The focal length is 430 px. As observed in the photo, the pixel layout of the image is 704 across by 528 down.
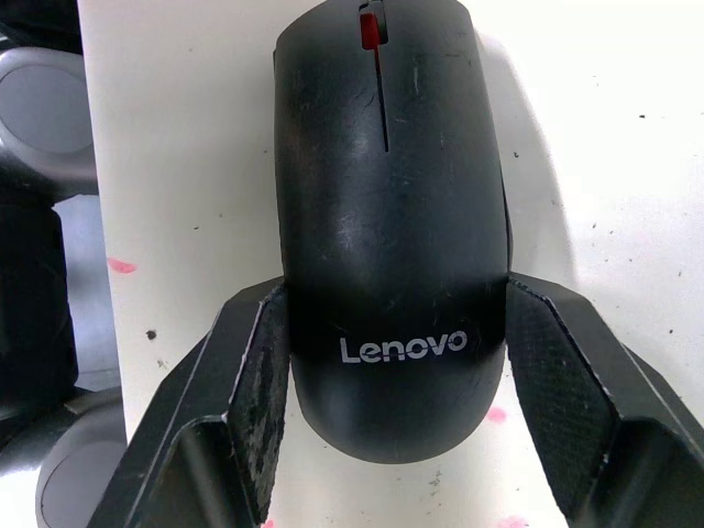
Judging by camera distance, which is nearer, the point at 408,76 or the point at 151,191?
the point at 408,76

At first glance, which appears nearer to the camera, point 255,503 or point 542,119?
point 255,503

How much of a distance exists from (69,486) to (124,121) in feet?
0.805

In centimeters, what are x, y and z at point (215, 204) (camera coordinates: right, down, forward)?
(-4.3, -1.8, 13.9)

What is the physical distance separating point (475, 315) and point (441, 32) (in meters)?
0.063

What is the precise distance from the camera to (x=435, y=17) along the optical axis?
0.315 ft

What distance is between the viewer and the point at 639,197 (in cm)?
13.1

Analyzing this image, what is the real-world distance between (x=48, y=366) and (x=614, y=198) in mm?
324

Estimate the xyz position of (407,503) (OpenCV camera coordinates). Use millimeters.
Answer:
(19, 80, 140)

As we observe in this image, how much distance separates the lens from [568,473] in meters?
0.067

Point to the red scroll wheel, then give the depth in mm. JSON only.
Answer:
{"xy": [373, 24], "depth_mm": 93}

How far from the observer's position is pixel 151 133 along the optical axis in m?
0.140

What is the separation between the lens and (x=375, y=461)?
95 mm

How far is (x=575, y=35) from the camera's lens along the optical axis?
131mm

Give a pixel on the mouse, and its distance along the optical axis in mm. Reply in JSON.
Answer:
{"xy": [392, 237], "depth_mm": 85}

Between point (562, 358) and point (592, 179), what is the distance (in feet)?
0.284

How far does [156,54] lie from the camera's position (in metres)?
0.139

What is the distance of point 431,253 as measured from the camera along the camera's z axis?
8.5 centimetres

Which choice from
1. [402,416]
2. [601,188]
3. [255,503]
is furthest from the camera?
[601,188]
